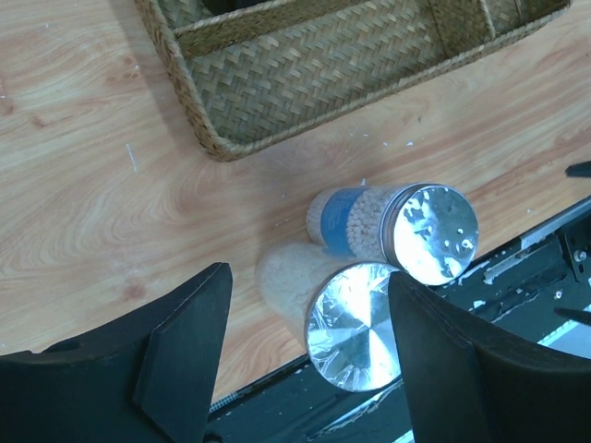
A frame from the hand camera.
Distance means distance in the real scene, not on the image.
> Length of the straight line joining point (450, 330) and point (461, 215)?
about 5.9 inches
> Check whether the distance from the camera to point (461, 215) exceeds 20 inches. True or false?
false
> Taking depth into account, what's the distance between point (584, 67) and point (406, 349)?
about 18.8 inches
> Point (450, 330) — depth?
about 3.4 inches
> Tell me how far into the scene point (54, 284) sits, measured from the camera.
about 11.8 inches
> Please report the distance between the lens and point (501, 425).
about 2.4 inches
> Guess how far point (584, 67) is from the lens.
about 17.1 inches
